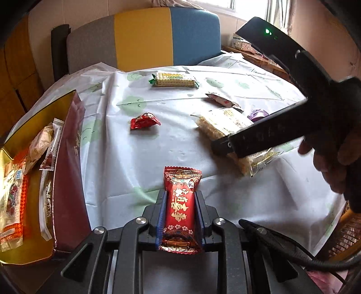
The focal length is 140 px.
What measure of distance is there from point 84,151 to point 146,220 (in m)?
0.15

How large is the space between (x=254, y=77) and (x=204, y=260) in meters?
0.55

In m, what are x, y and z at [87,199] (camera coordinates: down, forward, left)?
(0.045, 0.121, 0.099)

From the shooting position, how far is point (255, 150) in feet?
0.29

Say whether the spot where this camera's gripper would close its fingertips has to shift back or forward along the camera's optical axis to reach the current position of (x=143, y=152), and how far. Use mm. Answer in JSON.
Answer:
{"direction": "forward", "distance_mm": 25}

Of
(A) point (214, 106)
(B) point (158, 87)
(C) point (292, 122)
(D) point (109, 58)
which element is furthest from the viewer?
(D) point (109, 58)

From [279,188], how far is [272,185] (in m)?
0.01

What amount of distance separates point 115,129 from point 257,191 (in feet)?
0.63

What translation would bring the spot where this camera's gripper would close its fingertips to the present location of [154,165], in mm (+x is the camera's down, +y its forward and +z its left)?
(-27, 16, 26)

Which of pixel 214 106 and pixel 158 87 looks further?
pixel 158 87

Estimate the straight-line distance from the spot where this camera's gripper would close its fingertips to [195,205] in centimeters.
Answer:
3.6

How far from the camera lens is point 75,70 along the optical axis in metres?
0.59

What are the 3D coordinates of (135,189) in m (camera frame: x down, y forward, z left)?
(0.030, 0.125, 0.041)

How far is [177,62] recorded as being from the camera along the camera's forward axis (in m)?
0.78

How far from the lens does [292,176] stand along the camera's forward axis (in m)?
0.14

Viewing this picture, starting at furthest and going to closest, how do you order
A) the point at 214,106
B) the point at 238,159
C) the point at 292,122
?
the point at 214,106, the point at 238,159, the point at 292,122

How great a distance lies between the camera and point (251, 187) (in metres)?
0.13

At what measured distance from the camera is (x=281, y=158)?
162mm

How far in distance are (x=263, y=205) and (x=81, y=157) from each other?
8.89 inches

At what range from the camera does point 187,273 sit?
0.08 metres

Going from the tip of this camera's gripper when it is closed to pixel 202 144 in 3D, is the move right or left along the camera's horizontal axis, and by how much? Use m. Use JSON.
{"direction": "right", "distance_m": 0.029}

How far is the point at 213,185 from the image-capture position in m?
0.14

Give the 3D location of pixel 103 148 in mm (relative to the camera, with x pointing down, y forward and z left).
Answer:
(-11, 163, 99)

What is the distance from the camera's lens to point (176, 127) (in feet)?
0.61

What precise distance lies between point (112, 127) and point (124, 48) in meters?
0.83

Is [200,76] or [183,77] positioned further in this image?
[200,76]

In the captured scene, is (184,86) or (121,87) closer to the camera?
(121,87)
